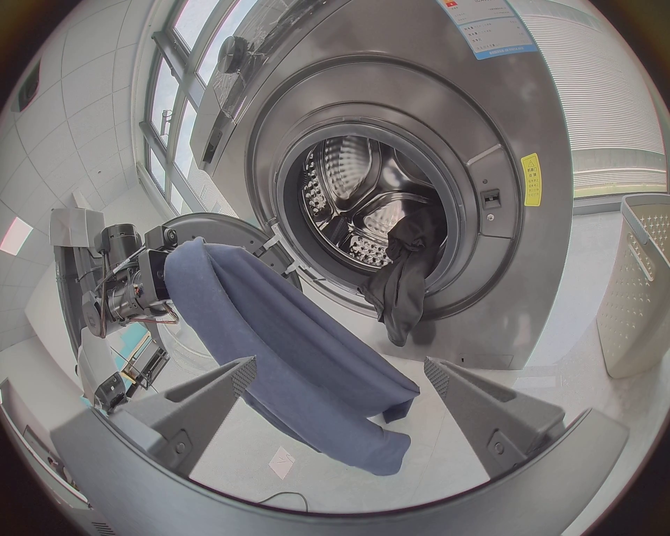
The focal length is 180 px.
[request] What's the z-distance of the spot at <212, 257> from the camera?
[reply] 151 mm
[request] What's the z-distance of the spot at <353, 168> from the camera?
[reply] 478 mm
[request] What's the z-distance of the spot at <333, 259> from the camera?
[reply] 433 mm
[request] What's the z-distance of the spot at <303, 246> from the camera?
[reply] 384 mm
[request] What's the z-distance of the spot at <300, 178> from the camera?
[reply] 313 mm
